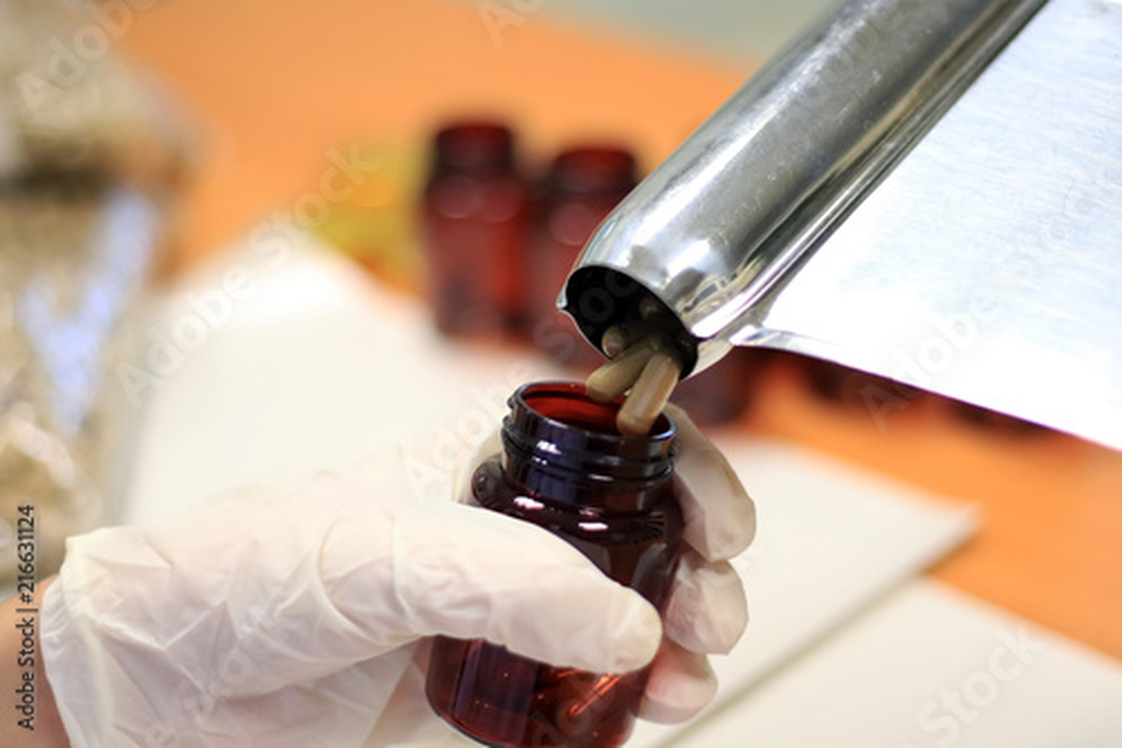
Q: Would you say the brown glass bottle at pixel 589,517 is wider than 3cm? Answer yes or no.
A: Yes.
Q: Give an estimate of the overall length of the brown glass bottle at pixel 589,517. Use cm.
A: About 7.3cm.
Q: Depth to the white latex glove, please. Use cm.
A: About 39.3cm.
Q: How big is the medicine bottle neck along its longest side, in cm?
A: About 3.7cm.
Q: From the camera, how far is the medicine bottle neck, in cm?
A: About 37.9cm.
